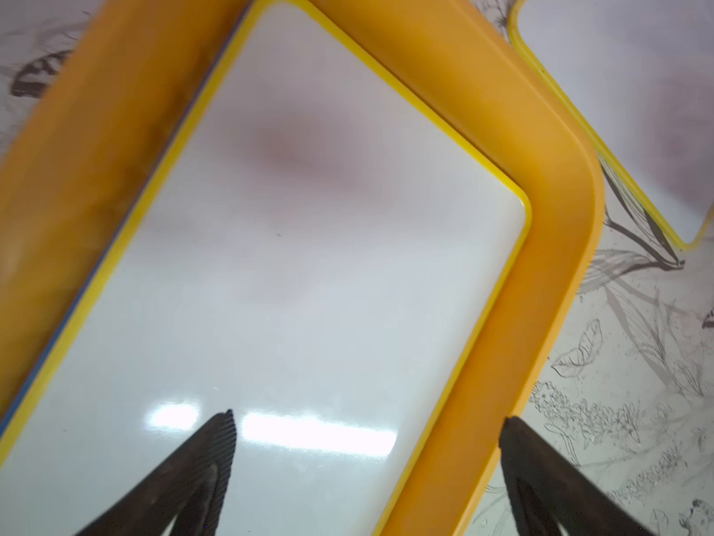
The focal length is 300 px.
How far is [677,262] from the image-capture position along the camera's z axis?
301 millimetres

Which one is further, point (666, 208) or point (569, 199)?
point (666, 208)

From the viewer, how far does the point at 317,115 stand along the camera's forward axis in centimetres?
18.9

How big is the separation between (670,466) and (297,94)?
0.526m

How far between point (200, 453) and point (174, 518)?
1.3 centimetres

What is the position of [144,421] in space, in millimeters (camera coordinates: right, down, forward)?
(-124, 85, 184)

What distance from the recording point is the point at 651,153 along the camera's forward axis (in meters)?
0.275

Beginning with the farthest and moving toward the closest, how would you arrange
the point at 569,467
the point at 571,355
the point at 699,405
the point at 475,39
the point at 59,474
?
the point at 699,405 → the point at 571,355 → the point at 59,474 → the point at 475,39 → the point at 569,467

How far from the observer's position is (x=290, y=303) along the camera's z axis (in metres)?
0.196

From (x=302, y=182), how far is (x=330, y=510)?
0.705 ft

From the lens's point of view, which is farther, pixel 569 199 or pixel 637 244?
pixel 637 244

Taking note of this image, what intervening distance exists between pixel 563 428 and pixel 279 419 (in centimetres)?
26.8

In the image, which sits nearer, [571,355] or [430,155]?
[430,155]

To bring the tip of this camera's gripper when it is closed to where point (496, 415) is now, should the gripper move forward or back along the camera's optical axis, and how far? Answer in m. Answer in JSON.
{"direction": "forward", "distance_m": 0.088}

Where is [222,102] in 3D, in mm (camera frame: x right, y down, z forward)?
(-78, -90, 177)

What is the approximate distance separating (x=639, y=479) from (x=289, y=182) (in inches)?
18.21

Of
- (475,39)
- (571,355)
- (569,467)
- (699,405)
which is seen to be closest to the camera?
(569,467)

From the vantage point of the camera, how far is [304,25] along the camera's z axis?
18.2cm

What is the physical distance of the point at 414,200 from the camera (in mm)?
211

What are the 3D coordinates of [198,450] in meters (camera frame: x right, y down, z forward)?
(-0.040, 0.044, 0.080)

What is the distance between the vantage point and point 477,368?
0.685 ft

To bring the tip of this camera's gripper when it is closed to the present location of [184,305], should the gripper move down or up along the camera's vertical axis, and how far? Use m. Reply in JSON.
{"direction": "up", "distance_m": 0.028}

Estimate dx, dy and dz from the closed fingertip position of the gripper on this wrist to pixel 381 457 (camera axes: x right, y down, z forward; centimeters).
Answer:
(1.5, 8.3, 13.0)

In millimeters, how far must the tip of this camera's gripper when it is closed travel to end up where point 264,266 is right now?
122

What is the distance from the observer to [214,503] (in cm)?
8.6

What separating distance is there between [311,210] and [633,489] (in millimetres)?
442

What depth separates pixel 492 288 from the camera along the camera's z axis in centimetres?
23.8
